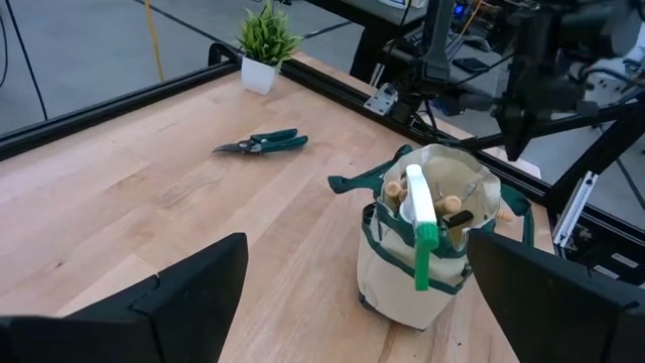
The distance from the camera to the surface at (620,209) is 2.78 m.
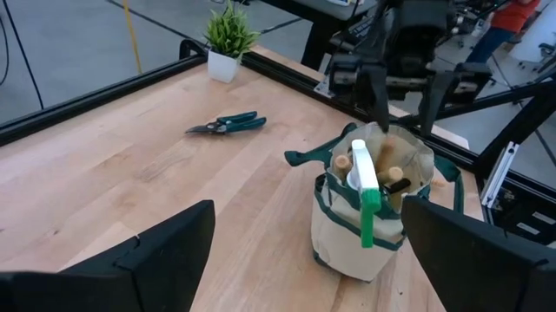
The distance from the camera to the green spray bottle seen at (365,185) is 0.24 m.
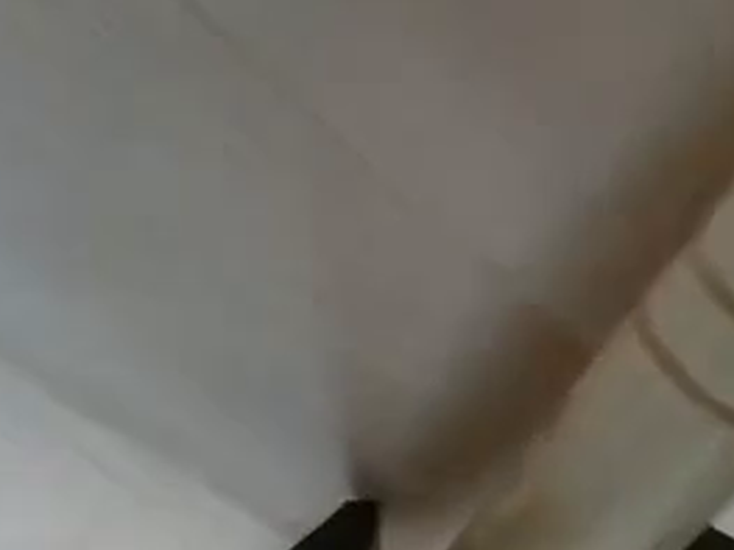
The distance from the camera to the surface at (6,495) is 0.12 m.
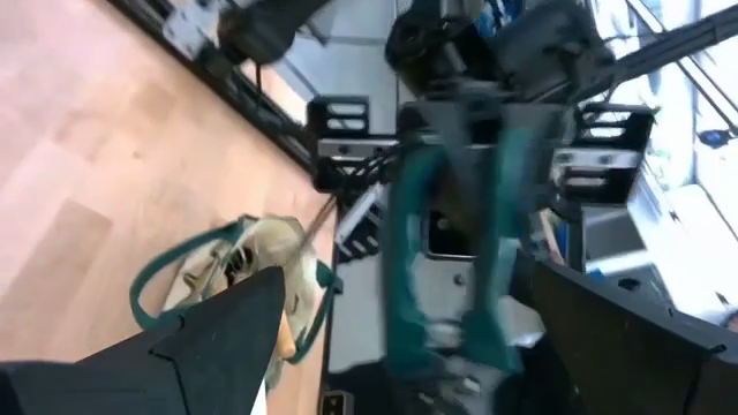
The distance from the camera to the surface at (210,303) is 0.08 m.
